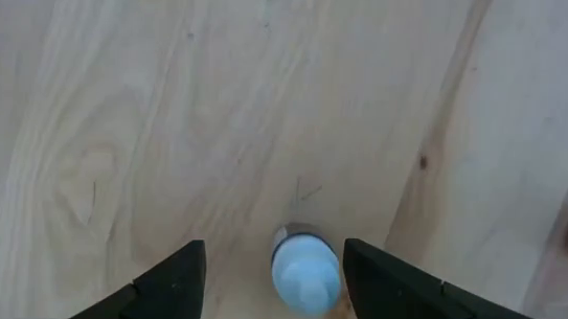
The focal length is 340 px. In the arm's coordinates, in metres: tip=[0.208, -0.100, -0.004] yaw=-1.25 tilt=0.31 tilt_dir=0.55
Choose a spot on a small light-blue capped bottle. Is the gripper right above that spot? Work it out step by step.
Small light-blue capped bottle: at (304, 272)
Going straight down, the gripper lands at: (272, 250)
Offset right in the image ≈ 0.007 m
Offset up in the image ≈ 0.002 m
Image right, in the arm's axes = (cos(yaw), sin(yaw)) = (cos(-1.25), sin(-1.25)) = (0.315, -0.949)
Image up, in the arm's axes = (-sin(yaw), cos(yaw)) = (0.949, 0.315)
Move = offset right * image right + offset up * image up = 0.007 * (0.315, -0.949) + 0.002 * (0.949, 0.315) = (0.004, -0.006) m
Target = tip + move = (0.208, -0.100) + (0.004, -0.006) = (0.212, -0.106) m
Distance to move = sqrt(0.004^2 + (-0.006)^2) = 0.007 m
Lined up (within 0.02 m)? 0.007 < 0.02, so yes
